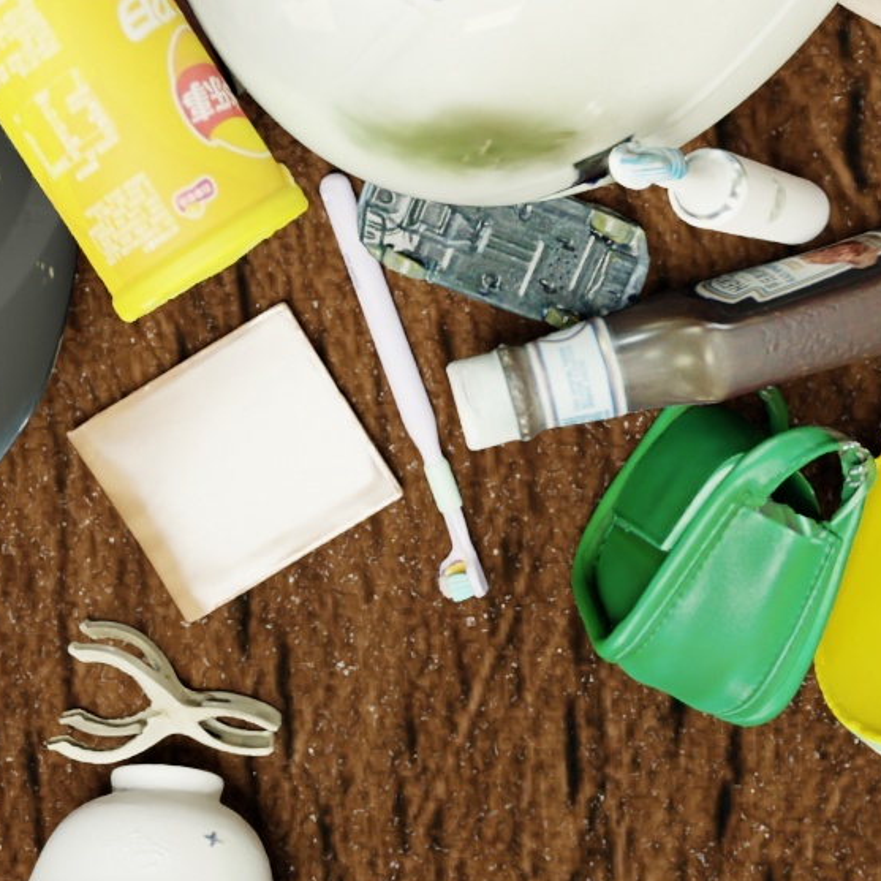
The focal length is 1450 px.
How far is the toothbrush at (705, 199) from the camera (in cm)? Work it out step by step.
Edges: (608, 168), (829, 213)
True span across the line of sight ≈ 7.6 cm
Span in pixels = √((829 − 608)² + (213 − 168)²) = 226 px
Distance = focal length × true span / span in pixels = 1450 × 7.6 / 226 = 48.8 cm
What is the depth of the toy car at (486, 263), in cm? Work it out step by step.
Edges: (362, 242), (649, 263)
True span across the line of sight ≈ 11.7 cm
Span in pixels = √((649 − 362)² + (263 − 242)²) = 288 px
Distance = focal length × true span / span in pixels = 1450 × 11.7 / 288 = 58.9 cm
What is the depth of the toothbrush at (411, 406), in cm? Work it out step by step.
Edges: (335, 171), (468, 600)
True span across the line of sight ≈ 19.0 cm
Span in pixels = √((468 − 335)² + (600 − 171)²) = 449 px
Distance = focal length × true span / span in pixels = 1450 × 19.0 / 449 = 61.4 cm
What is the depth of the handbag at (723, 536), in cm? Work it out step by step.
Edges: (777, 390), (639, 682)
True span across the line of sight ≈ 12.4 cm
Span in pixels = √((777 − 639)² + (682 − 390)²) = 323 px
Distance = focal length × true span / span in pixels = 1450 × 12.4 / 323 = 55.7 cm
